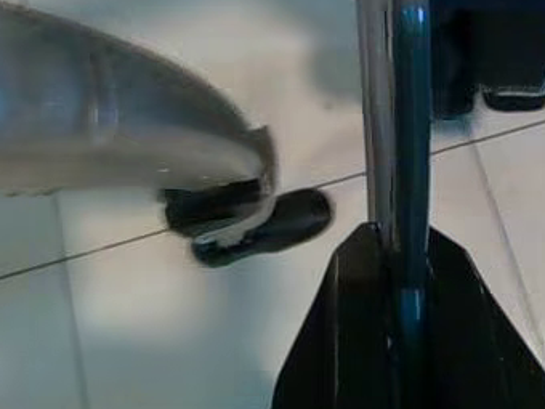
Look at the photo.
<question>Checking: how far is the point at (96, 348) from my camera right now in inches? Roughly is fine.</question>
<answer>33</answer>
<question>How far from the point at (101, 223) is the point at (76, 61) in inches? Roughly is fine.</question>
<answer>22</answer>
<question>Which has the larger distance to the camera, the point at (156, 105) or the point at (101, 223)?</question>
<answer>point at (101, 223)</answer>
<question>Of the point at (520, 276) and the point at (419, 347), which lies nearer to the camera?</question>
<answer>point at (419, 347)</answer>
<question>Say the depth of the point at (76, 61). I need it in inches. Roughly is fine.</question>
<answer>12</answer>
<question>How far apart are the point at (96, 348) and the point at (520, 276) in real space, point to point in inches? Roughly is fine.</question>
<answer>21</answer>
<question>Estimate depth: the point at (491, 242). I need it in inches. Roughly is fine.</question>
<answer>31</answer>
